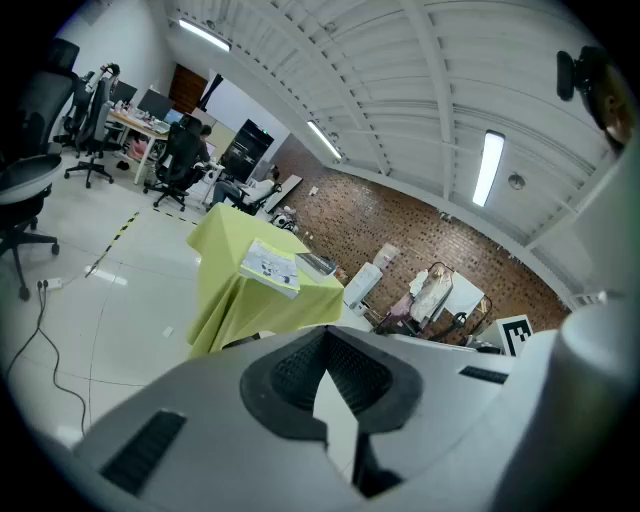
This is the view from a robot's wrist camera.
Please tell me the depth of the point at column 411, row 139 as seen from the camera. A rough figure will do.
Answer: That's 76 in.
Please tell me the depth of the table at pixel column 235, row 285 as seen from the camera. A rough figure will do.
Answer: That's 15 in.
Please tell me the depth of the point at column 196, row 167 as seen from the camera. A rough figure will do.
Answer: That's 60 in.
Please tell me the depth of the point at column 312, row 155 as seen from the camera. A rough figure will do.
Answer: That's 209 in.
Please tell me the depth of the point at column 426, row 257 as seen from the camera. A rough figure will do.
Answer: That's 92 in.
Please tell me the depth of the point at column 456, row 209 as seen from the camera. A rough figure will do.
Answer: That's 86 in.
